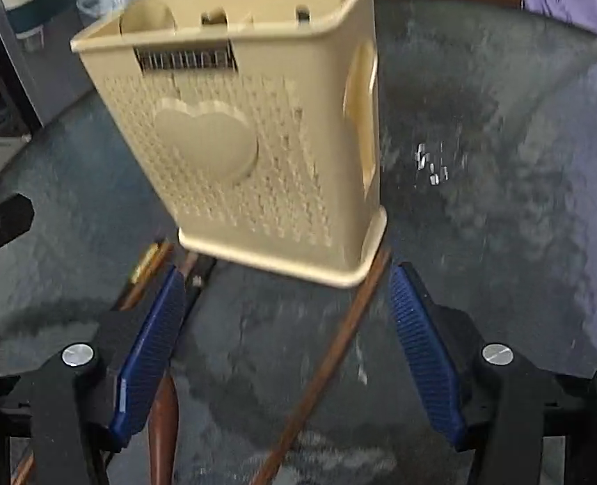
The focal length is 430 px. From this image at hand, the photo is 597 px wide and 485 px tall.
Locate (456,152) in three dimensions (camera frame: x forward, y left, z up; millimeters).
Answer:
(303, -119, 65)

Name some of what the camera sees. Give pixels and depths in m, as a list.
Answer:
- wooden-handled utensil (162, 441): 0.190 m

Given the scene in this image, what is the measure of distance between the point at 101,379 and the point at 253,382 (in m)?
0.152

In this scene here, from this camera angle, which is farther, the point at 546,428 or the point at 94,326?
the point at 94,326

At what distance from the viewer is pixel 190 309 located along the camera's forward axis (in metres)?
0.256

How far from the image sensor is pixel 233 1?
0.199m

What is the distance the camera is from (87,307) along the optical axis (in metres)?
0.270

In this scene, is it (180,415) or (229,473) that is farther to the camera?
(180,415)

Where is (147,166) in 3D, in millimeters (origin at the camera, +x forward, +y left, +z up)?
(235, 87, 42)

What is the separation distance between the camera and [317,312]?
0.241 metres

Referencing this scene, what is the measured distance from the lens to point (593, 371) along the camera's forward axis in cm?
17.8

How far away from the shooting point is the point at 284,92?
0.152 m

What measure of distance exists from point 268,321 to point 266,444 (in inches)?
2.86

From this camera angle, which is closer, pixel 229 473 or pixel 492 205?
pixel 229 473

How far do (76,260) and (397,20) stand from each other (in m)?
0.454

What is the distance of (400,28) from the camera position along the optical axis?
0.458 m

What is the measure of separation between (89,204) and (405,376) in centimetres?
28.9

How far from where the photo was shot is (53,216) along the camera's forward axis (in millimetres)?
344
